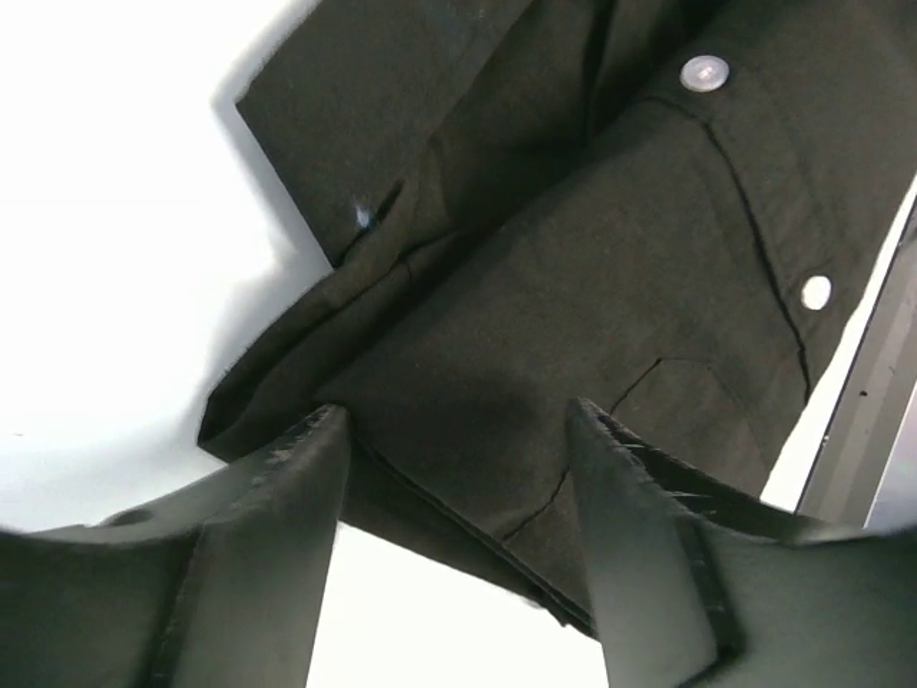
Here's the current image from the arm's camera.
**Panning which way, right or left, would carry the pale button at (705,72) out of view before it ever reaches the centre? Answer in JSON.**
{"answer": "left"}

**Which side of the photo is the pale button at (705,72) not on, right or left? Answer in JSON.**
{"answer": "left"}

